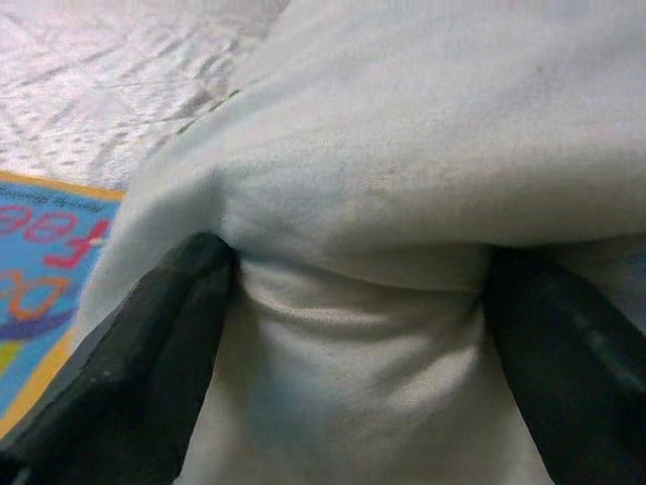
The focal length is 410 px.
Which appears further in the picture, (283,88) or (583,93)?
(283,88)

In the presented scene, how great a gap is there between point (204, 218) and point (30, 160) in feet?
0.985

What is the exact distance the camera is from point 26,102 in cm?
38.7

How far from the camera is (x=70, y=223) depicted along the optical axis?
0.255m

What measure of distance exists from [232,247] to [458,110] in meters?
0.054

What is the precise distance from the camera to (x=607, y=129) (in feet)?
0.210

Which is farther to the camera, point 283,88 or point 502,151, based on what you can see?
point 283,88

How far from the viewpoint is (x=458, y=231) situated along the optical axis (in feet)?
0.224

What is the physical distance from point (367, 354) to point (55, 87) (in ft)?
1.582

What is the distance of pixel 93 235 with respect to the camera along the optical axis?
0.818 ft

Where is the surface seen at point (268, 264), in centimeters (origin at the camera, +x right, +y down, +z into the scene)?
(-1.2, 0.5, 8.9)

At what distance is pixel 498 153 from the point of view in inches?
2.48

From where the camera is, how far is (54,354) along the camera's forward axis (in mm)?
184

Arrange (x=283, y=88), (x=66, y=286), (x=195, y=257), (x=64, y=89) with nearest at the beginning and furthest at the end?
(x=195, y=257) → (x=283, y=88) → (x=66, y=286) → (x=64, y=89)

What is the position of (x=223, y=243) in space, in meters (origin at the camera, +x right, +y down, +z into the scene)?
(-0.022, 0.001, 0.092)

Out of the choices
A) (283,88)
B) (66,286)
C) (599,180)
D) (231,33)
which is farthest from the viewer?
(231,33)

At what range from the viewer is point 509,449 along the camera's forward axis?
3.47 inches

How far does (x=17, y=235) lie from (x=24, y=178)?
7.1 cm

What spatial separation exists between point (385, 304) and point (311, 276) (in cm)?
1.6

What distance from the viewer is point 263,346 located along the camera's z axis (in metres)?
0.092

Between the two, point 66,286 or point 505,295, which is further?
point 66,286

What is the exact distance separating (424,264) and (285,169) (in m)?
0.032

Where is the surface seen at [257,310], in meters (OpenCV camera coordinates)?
(-0.015, 0.016, 0.092)
